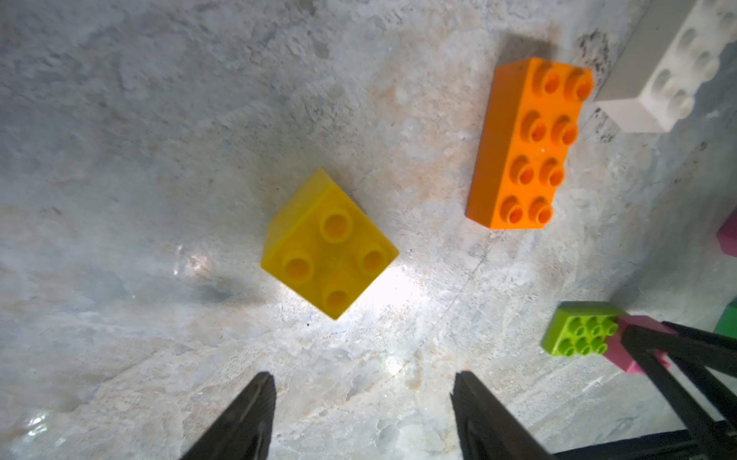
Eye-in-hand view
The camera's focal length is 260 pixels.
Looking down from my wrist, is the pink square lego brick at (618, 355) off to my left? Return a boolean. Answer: False
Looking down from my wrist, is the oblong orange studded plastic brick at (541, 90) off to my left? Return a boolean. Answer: False
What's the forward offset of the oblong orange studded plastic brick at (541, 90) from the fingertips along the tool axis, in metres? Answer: Approximately 0.047 metres.
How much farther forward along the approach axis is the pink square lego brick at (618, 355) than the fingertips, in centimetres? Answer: Around 6.8 centimetres forward.
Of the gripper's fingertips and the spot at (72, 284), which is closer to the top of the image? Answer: The spot at (72, 284) is closer to the top edge than the gripper's fingertips.
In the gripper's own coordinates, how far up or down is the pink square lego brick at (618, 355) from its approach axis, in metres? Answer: The gripper should go 0.069 metres down.
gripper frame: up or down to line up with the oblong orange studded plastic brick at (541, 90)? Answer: You'd move up.
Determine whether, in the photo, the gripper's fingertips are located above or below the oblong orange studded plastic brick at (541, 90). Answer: The gripper's fingertips appear below the oblong orange studded plastic brick at (541, 90) in the photo.
